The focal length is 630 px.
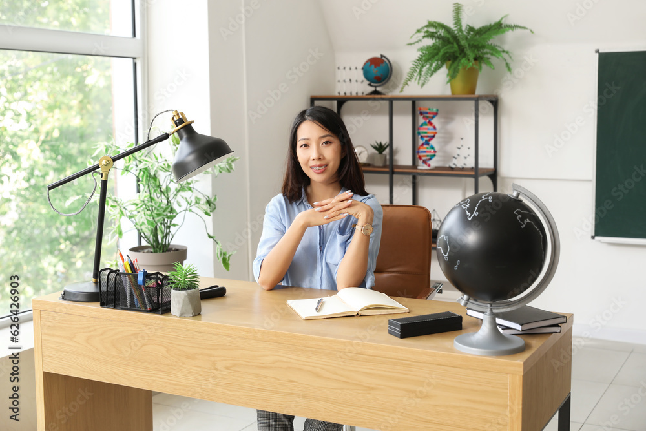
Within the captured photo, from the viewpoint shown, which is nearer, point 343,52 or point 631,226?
point 631,226

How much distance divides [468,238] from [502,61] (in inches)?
123

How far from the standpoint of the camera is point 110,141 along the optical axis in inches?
128

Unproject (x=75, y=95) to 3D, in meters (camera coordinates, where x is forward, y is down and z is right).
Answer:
(3.13, -0.60, -1.24)

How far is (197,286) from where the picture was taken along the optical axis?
73.5 inches

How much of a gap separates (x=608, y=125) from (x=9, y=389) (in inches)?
139

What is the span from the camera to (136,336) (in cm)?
186

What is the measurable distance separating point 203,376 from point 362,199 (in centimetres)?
87

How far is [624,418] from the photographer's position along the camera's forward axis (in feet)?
9.52

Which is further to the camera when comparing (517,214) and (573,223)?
(573,223)

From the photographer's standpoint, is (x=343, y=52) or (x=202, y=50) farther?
(x=343, y=52)

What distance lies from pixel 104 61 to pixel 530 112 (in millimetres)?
2661

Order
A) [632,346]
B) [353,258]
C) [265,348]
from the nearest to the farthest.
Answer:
[265,348] < [353,258] < [632,346]

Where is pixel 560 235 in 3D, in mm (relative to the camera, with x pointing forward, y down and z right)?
(4188, 134, 1586)

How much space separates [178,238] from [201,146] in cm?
172

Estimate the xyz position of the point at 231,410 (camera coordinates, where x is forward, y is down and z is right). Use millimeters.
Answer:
(3066, 955, -447)

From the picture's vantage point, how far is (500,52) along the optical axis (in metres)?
4.01

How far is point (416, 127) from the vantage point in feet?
14.9

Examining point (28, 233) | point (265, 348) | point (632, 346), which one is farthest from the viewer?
point (632, 346)

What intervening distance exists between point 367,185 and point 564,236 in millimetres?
1476

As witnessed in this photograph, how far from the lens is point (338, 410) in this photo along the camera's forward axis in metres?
1.61

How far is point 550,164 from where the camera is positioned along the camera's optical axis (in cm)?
412

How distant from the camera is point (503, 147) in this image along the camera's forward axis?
4.26m
